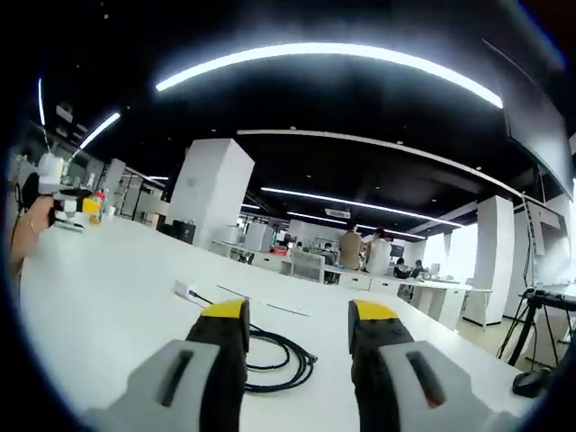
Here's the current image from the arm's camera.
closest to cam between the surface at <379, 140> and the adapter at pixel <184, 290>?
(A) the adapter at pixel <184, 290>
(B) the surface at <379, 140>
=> (A)
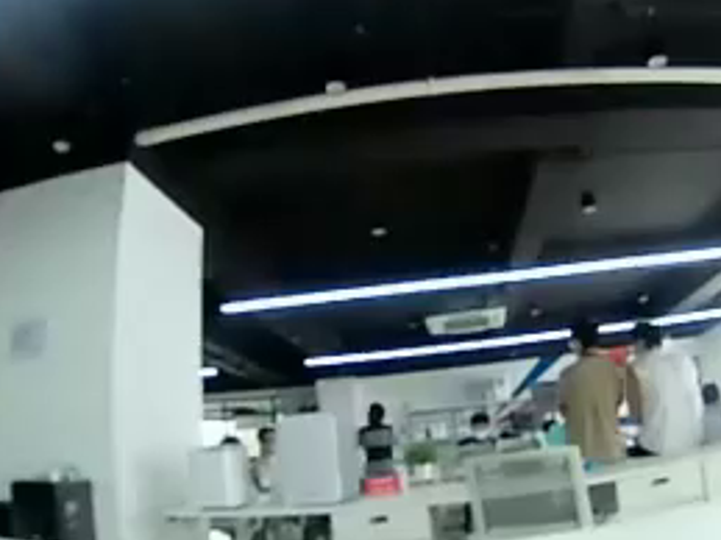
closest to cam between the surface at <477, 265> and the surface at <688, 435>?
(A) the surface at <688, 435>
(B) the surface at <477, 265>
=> (A)
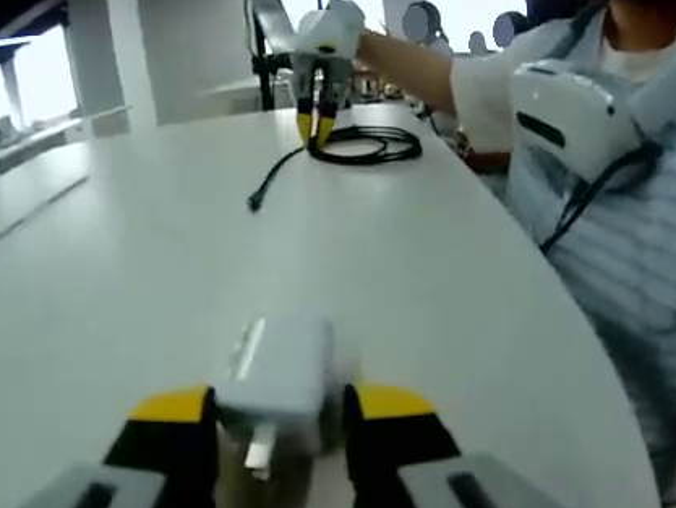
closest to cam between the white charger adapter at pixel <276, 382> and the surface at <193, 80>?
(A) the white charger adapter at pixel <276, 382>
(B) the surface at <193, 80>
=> (A)
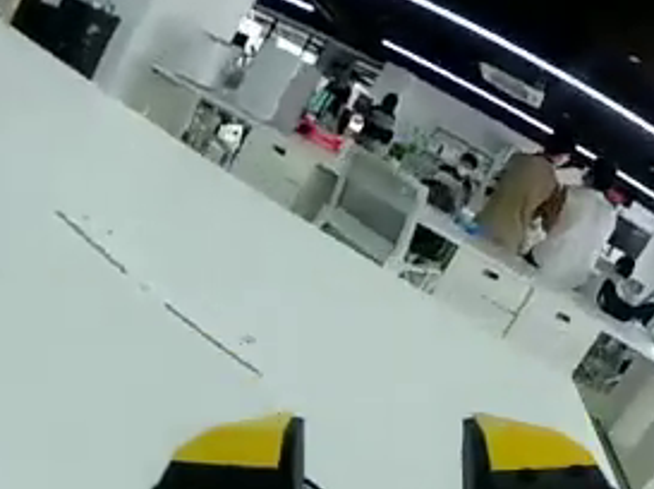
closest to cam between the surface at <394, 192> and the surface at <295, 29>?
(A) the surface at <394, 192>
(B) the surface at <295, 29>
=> (A)
